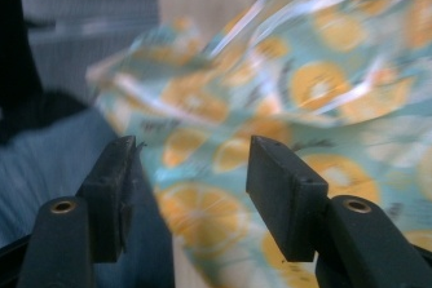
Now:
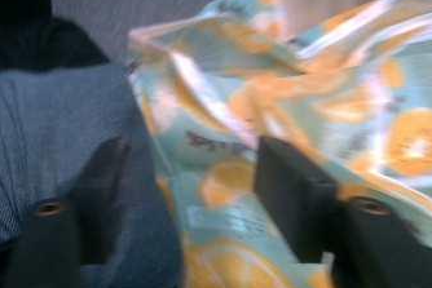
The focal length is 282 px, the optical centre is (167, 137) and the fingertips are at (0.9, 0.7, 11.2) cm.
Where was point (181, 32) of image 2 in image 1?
[124, 61]
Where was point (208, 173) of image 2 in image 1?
[164, 146]
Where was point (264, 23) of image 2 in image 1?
[184, 41]
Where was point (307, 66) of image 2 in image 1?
[220, 60]
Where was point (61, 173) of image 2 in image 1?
[74, 189]
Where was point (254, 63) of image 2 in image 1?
[184, 70]
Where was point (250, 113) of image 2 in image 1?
[177, 97]
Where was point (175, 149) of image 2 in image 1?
[139, 137]
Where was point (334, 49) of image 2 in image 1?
[237, 43]
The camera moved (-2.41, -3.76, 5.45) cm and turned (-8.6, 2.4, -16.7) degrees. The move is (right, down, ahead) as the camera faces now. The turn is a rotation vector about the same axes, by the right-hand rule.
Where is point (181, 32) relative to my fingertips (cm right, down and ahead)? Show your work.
In image 1: (124, 61)
Lens distortion: small
With the camera's turn undone = (124, 61) rotated by (8.6, -2.4, 16.7) degrees = (141, 2)
Parallax in x = 141 - 181 = -40 px
Pixels from centre = 141 - 167 = -26 px
Depth = (focal length * move right - pixels from centre * move ahead) / parallax = (282 * (-2.41) - (-26) * 5.45) / (-40) = (-679.62 - (-141.7)) / (-40) = -537.92 / (-40) = 13.4 cm
Right of the camera = (x - centre x) * depth / focal length = (181 - 167) * 13.4 / 282 = 0.7 cm
Down from the camera = (y - centre y) * depth / focal length = (32 - 137) * 13.4 / 282 = -5.0 cm
Offset = (right, down, depth) - fingertips = (0.7, -5.0, 13.4) - (0.9, 0.7, 11.2) = (-0.2, -5.7, 2.2) cm
If I closed now, would that point be between the fingertips? no
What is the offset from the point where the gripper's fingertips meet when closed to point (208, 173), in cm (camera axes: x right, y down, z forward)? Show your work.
In image 1: (164, 146)
Lens distortion: small
With the camera's turn undone = (164, 146) rotated by (8.6, -2.4, 16.7) degrees = (156, 101)
Parallax in y = 101 - 173 = -72 px
Pixels from centre = 101 - 137 = -36 px
Depth = (focal length * move down - pixels from centre * move ahead) / parallax = (282 * (-3.76) - (-36) * 5.45) / (-72) = (-1060.32 - (-196.2)) / (-72) = -864.12 / (-72) = 12.0 cm
Right of the camera = (x - centre x) * depth / focal length = (208 - 167) * 12.0 / 282 = 1.7 cm
Down from the camera = (y - centre y) * depth / focal length = (173 - 137) * 12.0 / 282 = 1.5 cm
Offset = (right, down, depth) - fingertips = (1.7, 1.5, 12.0) - (0.9, 0.7, 11.2) = (0.8, 0.8, 0.8) cm
If I closed now, would that point be between the fingertips? maybe
